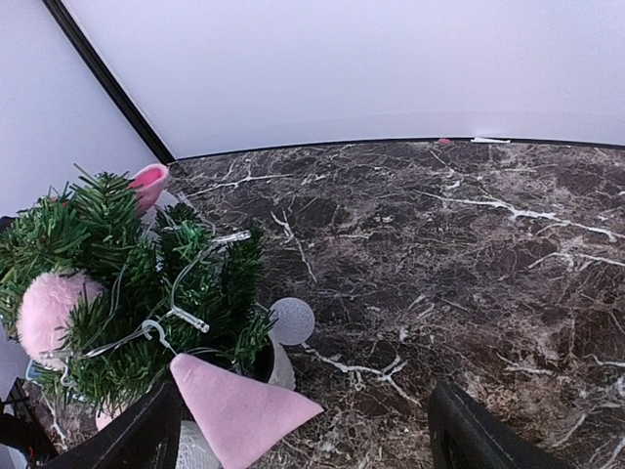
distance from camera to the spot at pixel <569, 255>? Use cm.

29.2 centimetres

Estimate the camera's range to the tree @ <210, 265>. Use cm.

19.8 centimetres

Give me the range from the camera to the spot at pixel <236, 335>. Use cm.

23.5 centimetres

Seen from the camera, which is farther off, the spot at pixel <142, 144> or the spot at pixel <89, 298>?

The spot at pixel <142, 144>

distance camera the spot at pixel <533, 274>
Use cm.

30.2 centimetres

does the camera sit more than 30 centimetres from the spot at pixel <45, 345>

No

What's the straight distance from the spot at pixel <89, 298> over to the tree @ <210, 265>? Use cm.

7.6 centimetres

